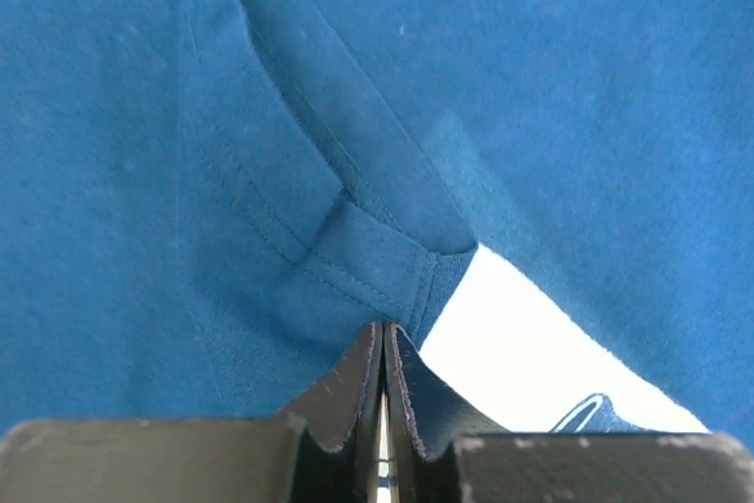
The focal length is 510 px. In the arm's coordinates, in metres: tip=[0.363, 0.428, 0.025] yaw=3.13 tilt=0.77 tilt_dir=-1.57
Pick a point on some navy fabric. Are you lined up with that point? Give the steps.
Navy fabric: pixel (211, 146)
Where the gripper would land if it went straight down: (381, 332)
Offset right in the picture ≈ -0.049 m
Offset up in the picture ≈ 0.055 m
Picture right, in the arm's axes = (cos(yaw), sin(yaw)) = (cos(3.13), sin(3.13)) = (-1.000, 0.012)
Picture up, in the arm's axes = (-sin(yaw), cos(yaw)) = (-0.012, -1.000)
Move = offset right × picture right + offset up × picture up = -0.049 × (-1.000, 0.012) + 0.055 × (-0.012, -1.000) = (0.048, -0.056) m
Target = tip + move = (0.363, 0.428) + (0.048, -0.056) = (0.411, 0.372) m
Length of the move = √(0.048² + (-0.056)²) = 0.074 m
Lined up (within 0.02 m)? 0.074 ≥ 0.02, so no
